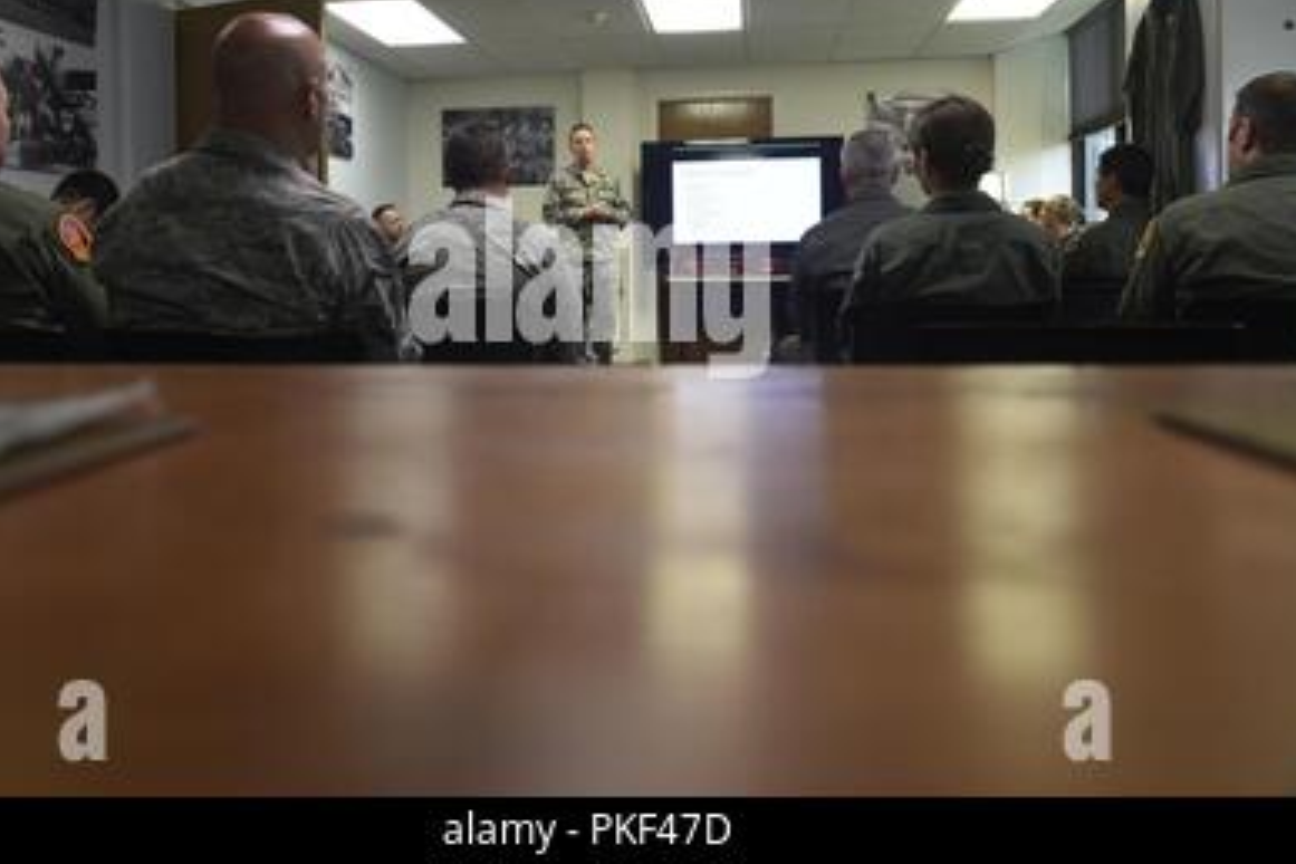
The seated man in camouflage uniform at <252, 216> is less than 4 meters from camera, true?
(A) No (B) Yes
(B)
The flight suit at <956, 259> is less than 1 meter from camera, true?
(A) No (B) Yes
(A)
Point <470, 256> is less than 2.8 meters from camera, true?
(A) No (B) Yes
(A)
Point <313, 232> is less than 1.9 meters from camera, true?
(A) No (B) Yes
(A)
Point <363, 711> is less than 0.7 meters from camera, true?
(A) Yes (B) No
(B)
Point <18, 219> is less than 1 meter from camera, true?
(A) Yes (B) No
(B)
